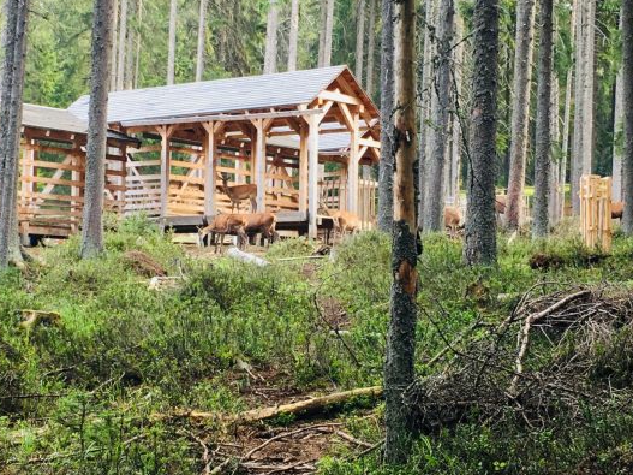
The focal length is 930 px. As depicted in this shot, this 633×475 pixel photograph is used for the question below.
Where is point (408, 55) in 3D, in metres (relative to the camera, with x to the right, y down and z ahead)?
(0.66, -1.29, 6.64)

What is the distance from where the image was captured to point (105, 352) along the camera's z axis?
9653mm

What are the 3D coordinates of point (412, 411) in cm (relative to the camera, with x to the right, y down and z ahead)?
(72, 130, 691)

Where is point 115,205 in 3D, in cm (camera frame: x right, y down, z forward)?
(-625, -101, 2891)

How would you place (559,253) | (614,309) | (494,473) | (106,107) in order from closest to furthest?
1. (494,473)
2. (614,309)
3. (559,253)
4. (106,107)

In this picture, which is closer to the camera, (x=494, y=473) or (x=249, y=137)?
(x=494, y=473)

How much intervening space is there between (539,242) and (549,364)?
9467 mm

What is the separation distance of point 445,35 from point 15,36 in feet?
28.4

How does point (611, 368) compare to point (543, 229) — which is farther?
point (543, 229)

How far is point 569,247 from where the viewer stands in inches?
584

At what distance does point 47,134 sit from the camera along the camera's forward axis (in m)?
27.2

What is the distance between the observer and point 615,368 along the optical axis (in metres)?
7.72

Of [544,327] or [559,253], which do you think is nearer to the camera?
[544,327]

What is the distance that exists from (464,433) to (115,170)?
24.6m

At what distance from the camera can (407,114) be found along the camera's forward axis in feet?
21.7

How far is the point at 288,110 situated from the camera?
26.1m

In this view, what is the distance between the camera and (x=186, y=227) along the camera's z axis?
94.0 feet

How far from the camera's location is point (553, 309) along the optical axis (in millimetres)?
8678

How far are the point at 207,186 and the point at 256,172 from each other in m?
1.51

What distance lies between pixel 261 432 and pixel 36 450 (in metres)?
1.97

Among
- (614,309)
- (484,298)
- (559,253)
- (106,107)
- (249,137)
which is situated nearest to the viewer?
(614,309)

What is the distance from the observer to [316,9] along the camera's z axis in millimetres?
60891

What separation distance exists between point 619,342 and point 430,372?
1662 mm
